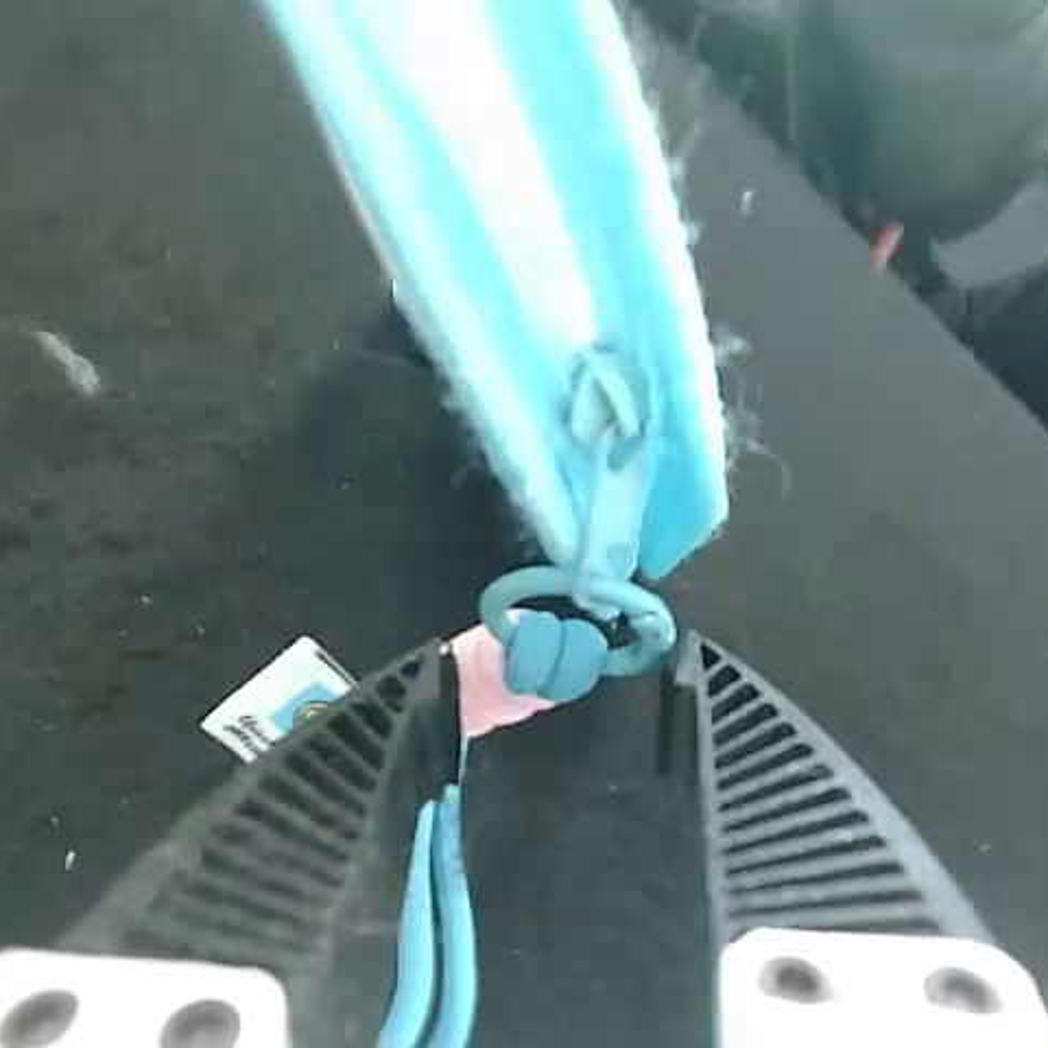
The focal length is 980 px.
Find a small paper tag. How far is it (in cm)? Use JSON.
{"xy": [278, 699], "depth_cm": 22.8}
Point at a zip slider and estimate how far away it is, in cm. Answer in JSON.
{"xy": [605, 418], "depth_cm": 12.3}
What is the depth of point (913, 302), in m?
0.425
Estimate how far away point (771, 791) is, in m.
0.101
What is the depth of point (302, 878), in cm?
9.0
